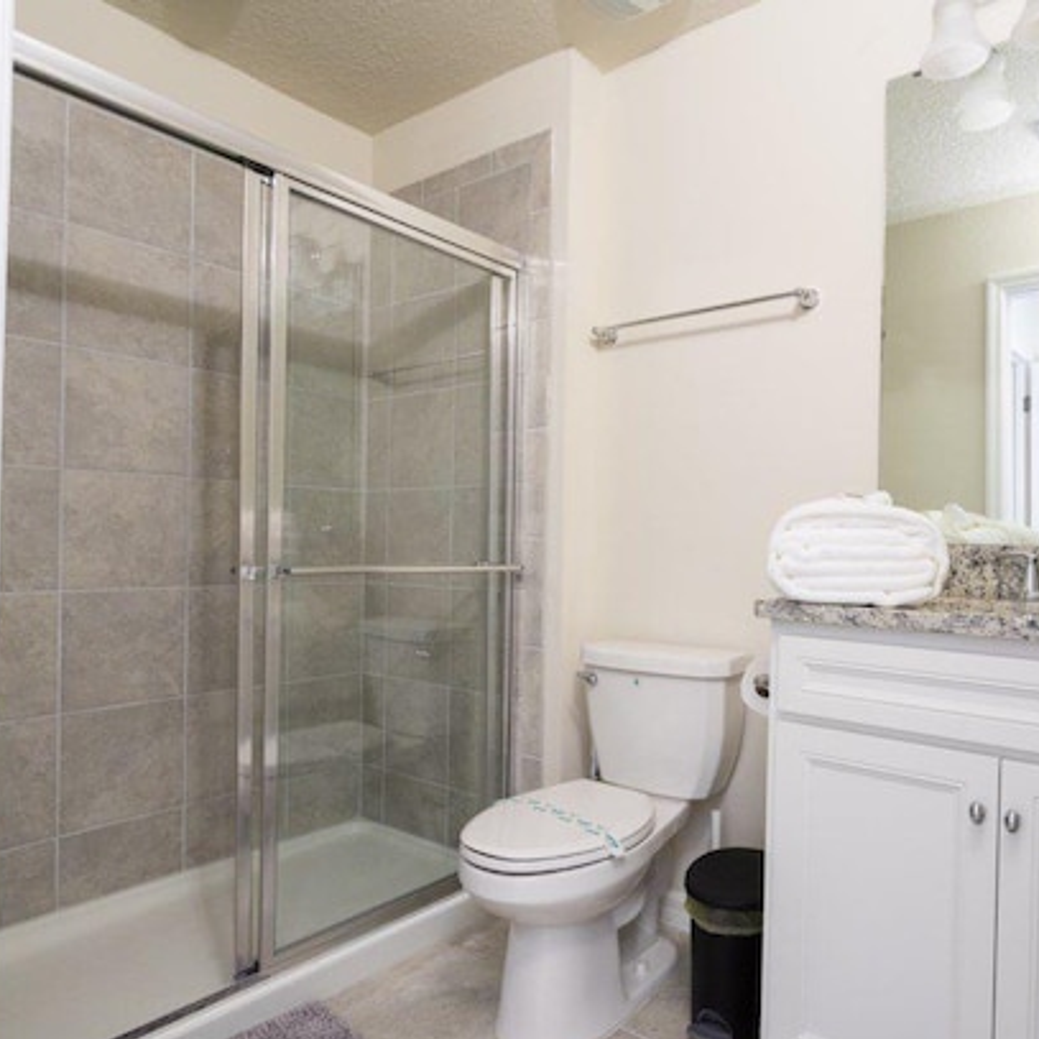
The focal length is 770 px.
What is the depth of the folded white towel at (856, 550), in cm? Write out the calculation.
Opposite edges: (767, 551), (949, 553)
Real span ~ 31.8 cm
Span in the image = sqrt((949 - 767)**2 + (553 - 551)**2) = 182 px
Distance from the camera = focal length * real span / span in the image = 770 * 31.8 / 182 = 134.5 cm
